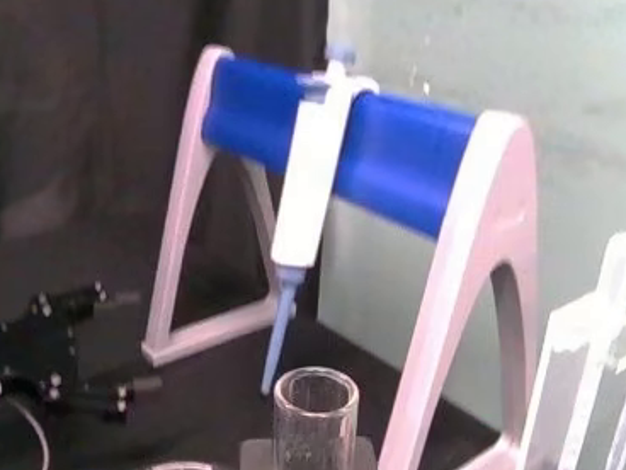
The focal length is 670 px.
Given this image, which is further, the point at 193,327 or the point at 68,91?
the point at 68,91

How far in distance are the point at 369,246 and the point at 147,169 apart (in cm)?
35.4

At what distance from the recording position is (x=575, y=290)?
793 millimetres

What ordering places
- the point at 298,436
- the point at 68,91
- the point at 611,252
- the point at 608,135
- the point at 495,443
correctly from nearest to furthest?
the point at 298,436 < the point at 611,252 < the point at 495,443 < the point at 608,135 < the point at 68,91

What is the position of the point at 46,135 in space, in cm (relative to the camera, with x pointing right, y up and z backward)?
(-33.1, 12.4, -81.0)

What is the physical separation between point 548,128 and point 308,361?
1.255 feet

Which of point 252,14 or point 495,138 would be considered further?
point 252,14

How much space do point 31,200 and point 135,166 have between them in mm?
144

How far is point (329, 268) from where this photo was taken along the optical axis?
1.119 metres

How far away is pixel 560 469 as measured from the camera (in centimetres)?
37.8

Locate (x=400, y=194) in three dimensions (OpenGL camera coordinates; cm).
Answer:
(5.0, 2.3, -39.7)

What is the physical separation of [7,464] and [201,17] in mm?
592

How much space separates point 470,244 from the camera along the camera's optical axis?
0.353m

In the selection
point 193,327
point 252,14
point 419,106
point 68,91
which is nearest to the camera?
point 419,106

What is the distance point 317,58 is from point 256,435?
56.9 cm

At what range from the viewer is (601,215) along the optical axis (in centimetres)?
74.9

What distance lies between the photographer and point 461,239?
0.355 meters

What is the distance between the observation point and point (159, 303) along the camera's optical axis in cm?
59.0

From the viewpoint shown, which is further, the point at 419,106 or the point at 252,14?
the point at 252,14

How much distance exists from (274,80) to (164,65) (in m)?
0.423

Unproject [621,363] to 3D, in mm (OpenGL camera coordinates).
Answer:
(145, -61, -327)

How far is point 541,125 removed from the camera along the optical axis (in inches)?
30.44

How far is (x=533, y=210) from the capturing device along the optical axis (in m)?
0.385
